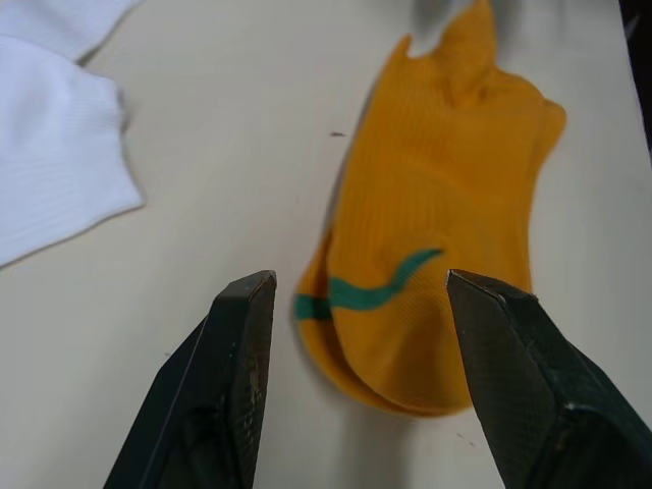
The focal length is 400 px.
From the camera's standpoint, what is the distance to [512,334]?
6.8 cm

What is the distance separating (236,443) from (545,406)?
0.158ft

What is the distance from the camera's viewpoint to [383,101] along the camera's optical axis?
0.173 meters

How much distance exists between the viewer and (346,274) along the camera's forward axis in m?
0.117

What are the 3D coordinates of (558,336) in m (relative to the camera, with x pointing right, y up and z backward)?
(0.039, -0.016, -0.066)

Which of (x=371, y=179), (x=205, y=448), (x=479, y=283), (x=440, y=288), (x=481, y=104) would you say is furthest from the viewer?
(x=481, y=104)

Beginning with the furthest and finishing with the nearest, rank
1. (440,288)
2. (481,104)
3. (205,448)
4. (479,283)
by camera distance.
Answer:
(481,104) → (440,288) → (479,283) → (205,448)

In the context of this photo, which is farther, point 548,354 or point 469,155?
point 469,155

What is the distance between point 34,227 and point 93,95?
62 millimetres

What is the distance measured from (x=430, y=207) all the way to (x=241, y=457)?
0.327 ft

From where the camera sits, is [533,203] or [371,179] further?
[533,203]

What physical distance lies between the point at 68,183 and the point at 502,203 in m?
0.170

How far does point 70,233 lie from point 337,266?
0.342ft

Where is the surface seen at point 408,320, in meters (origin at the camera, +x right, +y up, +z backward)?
(0.023, -0.021, -0.108)

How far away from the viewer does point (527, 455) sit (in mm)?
64

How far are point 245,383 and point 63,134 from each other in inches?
6.03

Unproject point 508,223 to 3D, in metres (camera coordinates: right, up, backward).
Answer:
(0.067, 0.007, -0.144)

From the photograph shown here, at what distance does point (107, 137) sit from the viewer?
0.567 ft

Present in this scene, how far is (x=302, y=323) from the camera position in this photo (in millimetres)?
125

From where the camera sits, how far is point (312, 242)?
0.519 feet

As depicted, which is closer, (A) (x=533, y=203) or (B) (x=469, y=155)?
(B) (x=469, y=155)

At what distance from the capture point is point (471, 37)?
187mm

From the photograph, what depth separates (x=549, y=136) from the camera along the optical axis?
0.191 meters
